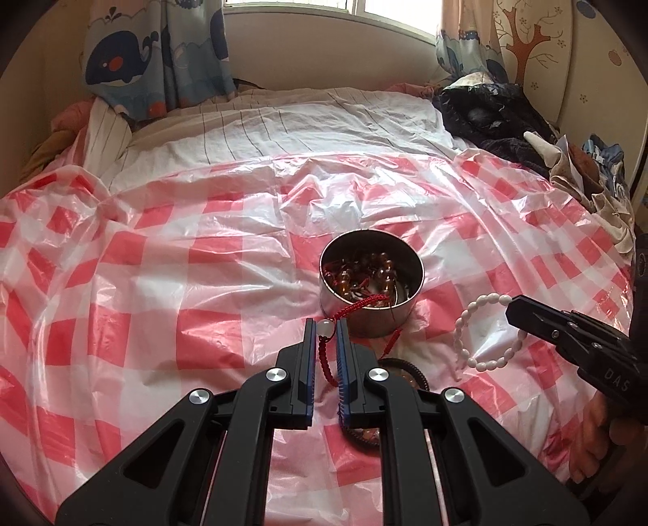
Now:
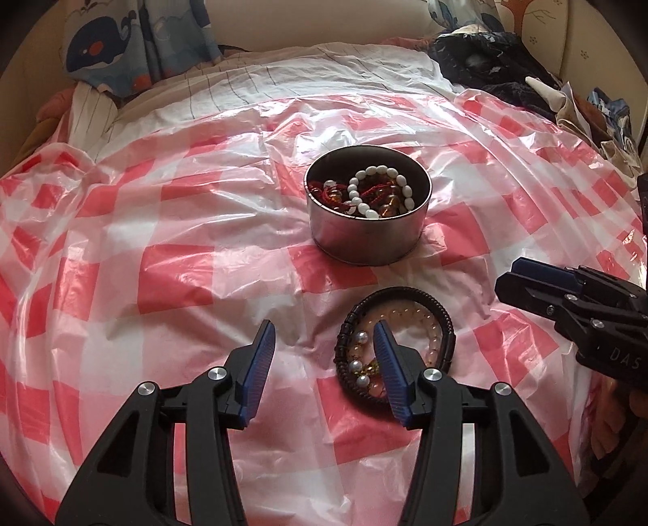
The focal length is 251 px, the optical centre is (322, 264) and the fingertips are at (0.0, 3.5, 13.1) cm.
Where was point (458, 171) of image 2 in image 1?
[449, 249]
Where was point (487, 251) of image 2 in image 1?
[465, 325]
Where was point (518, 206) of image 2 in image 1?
[499, 281]
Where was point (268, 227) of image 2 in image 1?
[285, 299]
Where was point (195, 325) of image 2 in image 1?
[230, 383]
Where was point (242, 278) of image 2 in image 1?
[266, 346]
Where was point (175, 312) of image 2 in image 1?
[211, 371]
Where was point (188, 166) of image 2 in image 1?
[210, 225]
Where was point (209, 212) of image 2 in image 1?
[234, 281]
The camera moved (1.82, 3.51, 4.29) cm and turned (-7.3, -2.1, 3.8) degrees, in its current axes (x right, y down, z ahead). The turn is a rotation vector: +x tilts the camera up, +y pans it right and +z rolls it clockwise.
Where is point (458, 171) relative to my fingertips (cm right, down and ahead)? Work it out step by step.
In image 1: (449, 249)
Lens distortion: too large to triangulate
Estimated depth ≈ 23.4 cm
Right of the camera ≈ 15.0 cm
Down from the camera ≈ -10.3 cm
Offset = (right, down, depth) - fingertips = (15.0, -10.3, 23.4) - (0.0, 3.5, 13.1) = (15.0, -13.8, 10.3) cm
Is that point where the fingertips would close? no
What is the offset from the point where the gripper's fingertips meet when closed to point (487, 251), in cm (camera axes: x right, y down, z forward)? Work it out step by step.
In image 1: (465, 325)
Lens distortion: too large to triangulate
Estimated depth ≈ 18.2 cm
Right of the camera ≈ 14.2 cm
Down from the camera ≈ -1.1 cm
Offset = (right, down, depth) - fingertips = (14.2, -1.1, 18.2) - (0.0, 3.5, 13.1) = (14.2, -4.6, 5.1) cm
Is that point where the fingertips would close? no
